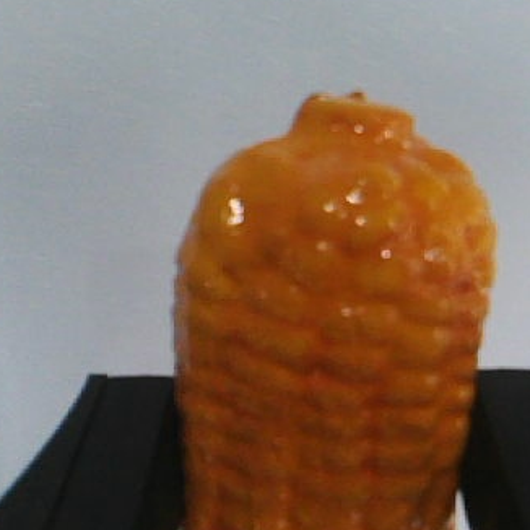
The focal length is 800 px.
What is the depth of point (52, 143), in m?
0.206
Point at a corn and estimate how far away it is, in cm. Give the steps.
Position in the image: (335, 256)
Edge pixels: (178, 359), (475, 359)
Apparent size = 475 - 178 = 297 px
Physical size ≈ 3.8 cm
Depth = focal length × physical size / apparent size = 800 × 3.8 / 297 = 10.2 cm
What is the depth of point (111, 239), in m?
0.207
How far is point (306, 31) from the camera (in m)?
0.208
